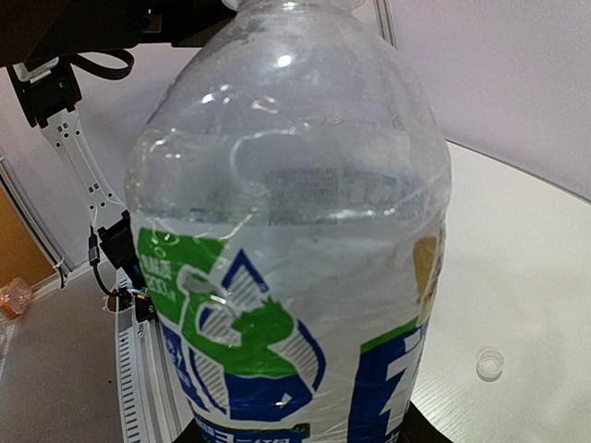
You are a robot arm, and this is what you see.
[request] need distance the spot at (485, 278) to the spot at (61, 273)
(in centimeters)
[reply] Roughly 89.3 cm in a straight line.
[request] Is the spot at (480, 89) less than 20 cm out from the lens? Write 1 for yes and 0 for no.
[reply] 0
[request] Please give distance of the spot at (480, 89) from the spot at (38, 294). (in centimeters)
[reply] They're about 118.2 cm apart.
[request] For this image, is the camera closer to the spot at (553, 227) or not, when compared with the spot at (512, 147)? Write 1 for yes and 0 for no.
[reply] 1
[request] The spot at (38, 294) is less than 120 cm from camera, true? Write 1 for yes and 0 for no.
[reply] 1
